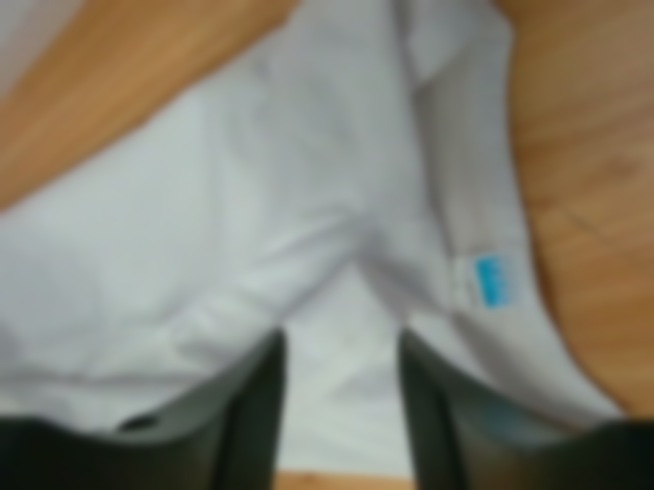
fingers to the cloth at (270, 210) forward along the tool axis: 3 in.
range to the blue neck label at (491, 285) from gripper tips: 3 in.
